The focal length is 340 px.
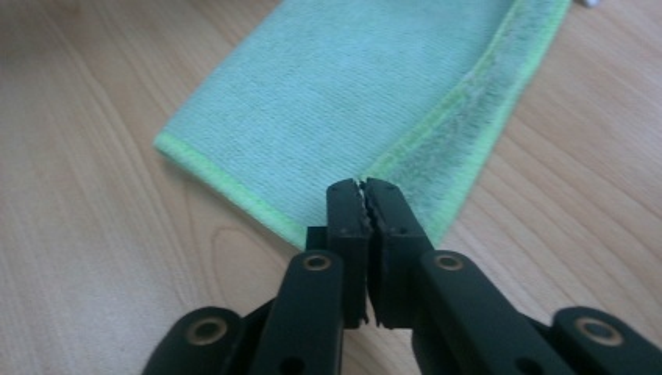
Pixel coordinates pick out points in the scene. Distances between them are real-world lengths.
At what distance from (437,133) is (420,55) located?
5.1 centimetres

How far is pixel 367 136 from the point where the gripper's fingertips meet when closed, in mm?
47

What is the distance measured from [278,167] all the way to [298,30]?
0.084 m

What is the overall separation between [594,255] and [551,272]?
1.8cm

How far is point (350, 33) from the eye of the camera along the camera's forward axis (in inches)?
6.79

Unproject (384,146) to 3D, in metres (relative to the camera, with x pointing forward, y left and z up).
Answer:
(0.140, -0.022, 0.017)

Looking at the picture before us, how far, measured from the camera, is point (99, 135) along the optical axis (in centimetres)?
15.8

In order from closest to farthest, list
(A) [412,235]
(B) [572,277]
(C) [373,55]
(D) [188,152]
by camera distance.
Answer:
(A) [412,235] → (B) [572,277] → (D) [188,152] → (C) [373,55]

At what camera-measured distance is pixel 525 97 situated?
0.156 metres

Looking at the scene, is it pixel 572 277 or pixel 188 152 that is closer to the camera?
pixel 572 277

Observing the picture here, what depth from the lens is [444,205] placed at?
0.392ft

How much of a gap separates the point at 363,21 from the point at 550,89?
9.7cm

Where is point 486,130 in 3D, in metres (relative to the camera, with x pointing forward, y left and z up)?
(0.147, -0.068, 0.025)

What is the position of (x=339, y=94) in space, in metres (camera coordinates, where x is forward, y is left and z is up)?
(0.159, -0.004, 0.043)

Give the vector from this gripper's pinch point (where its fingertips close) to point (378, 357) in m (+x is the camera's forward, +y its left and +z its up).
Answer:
(0.002, -0.007, -0.051)

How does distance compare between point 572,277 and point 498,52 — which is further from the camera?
point 498,52

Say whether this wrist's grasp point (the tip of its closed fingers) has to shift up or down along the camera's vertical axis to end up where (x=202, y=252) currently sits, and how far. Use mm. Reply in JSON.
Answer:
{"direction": "down", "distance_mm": 19}

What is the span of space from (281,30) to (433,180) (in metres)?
0.113

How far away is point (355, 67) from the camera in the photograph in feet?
0.541

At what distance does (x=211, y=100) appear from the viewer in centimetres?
15.8

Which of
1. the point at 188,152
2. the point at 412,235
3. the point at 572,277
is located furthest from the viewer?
the point at 188,152

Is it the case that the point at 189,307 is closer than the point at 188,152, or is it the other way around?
the point at 189,307

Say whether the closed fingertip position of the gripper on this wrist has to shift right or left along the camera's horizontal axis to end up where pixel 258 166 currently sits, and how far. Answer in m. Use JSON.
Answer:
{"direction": "left", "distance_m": 0.039}

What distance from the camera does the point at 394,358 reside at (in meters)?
0.114

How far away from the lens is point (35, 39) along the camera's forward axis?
0.188m

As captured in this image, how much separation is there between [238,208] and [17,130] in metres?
0.119

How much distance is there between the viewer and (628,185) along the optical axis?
136 mm
